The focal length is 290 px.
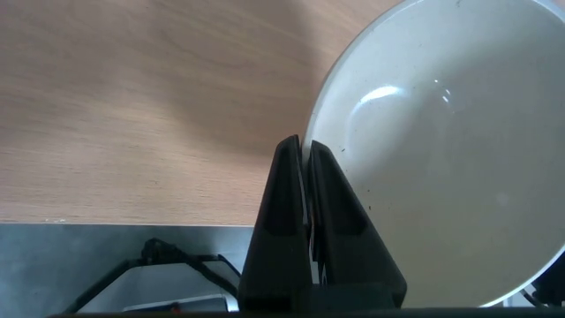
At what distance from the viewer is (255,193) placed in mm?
174

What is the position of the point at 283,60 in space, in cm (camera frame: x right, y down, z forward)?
(0.1, -7.0, 19.7)

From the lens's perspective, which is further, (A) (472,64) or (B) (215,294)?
(B) (215,294)

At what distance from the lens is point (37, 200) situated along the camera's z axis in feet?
0.381

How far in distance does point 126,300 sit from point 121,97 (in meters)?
0.631

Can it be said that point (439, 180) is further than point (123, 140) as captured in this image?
Yes

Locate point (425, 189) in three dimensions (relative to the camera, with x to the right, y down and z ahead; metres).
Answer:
(0.096, 0.018, 0.190)

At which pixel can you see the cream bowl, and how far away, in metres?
(441,150), 0.191 metres

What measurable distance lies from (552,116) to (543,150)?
0.067ft

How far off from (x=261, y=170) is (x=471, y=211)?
0.448 feet

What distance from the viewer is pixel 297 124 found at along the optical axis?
198mm

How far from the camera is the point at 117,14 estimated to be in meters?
0.141

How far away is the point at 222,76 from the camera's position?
0.170 metres

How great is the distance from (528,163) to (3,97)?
0.887 ft

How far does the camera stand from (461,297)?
0.506 ft

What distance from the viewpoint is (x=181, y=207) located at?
14.8cm

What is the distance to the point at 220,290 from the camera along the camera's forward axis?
28.11 inches

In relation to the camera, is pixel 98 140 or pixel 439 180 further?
pixel 439 180
